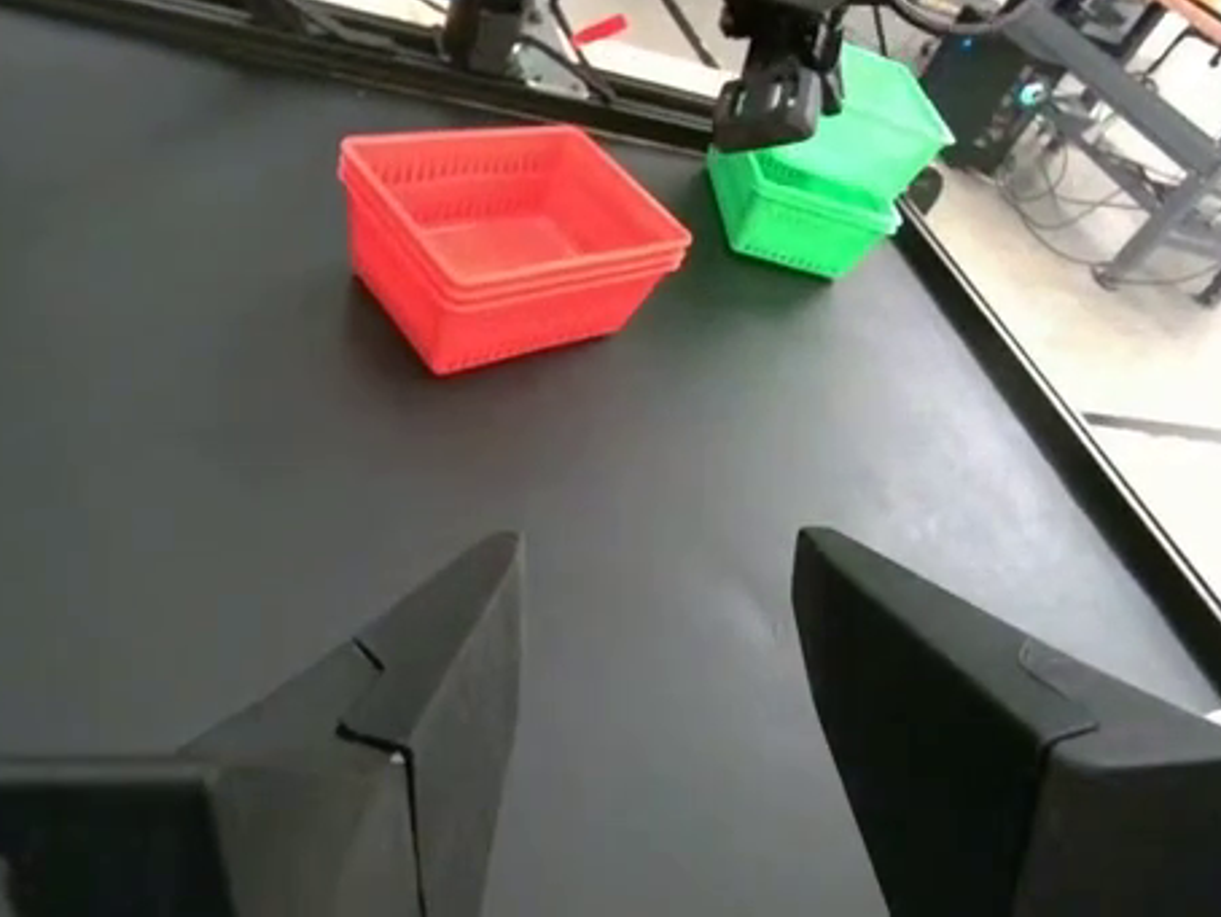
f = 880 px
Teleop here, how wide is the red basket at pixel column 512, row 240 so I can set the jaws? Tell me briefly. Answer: Maybe 17cm.
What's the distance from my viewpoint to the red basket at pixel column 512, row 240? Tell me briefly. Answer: Around 51cm.
